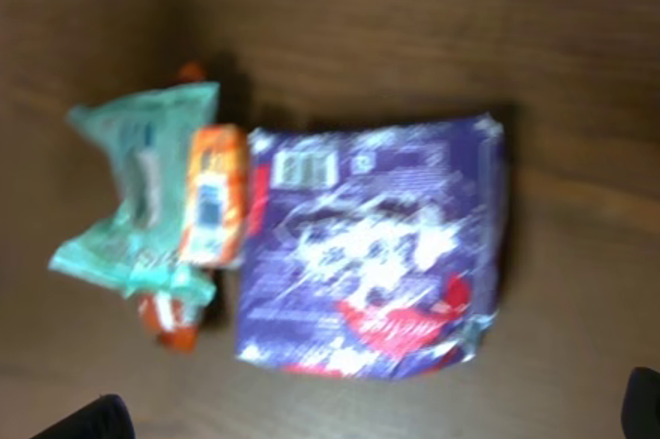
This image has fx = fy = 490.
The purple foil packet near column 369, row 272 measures 12.1 cm across.
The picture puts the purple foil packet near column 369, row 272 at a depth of 21.6 cm.
